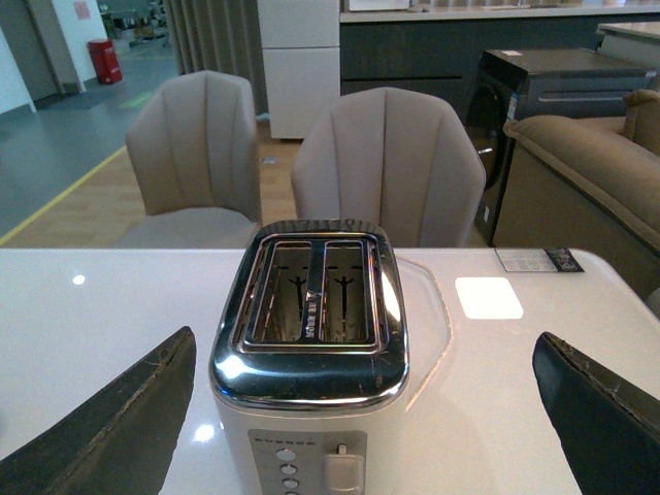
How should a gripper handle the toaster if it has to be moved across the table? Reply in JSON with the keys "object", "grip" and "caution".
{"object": "toaster", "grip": "hold it firmly by both sides of the body and keep it upright", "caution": "make sure it is unplugged and cool, and do not pull on the cord"}
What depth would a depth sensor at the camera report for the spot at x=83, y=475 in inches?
2.4
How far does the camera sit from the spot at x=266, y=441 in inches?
11.4
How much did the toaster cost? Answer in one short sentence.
The photo can't show what the toaster cost.
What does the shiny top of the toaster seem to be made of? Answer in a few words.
Polished, chrome-like metal
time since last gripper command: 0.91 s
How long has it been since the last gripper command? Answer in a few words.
0.91 s
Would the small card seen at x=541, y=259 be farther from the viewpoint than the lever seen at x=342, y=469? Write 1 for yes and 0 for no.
1
